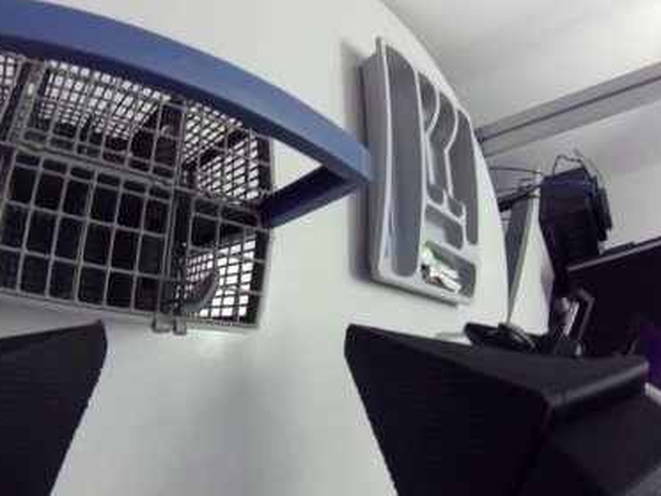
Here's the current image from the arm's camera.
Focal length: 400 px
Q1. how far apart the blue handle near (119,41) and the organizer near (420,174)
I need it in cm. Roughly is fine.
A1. 50 cm

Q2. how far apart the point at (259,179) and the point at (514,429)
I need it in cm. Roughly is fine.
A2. 23 cm

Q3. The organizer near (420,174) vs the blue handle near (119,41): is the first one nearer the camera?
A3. no

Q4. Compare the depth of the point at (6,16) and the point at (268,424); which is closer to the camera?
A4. the point at (6,16)

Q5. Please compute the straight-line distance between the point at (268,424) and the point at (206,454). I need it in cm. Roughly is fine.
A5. 7 cm

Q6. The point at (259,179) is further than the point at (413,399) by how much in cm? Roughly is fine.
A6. 18 cm

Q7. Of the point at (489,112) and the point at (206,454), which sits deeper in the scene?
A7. the point at (489,112)

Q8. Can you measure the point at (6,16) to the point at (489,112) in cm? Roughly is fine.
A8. 132 cm

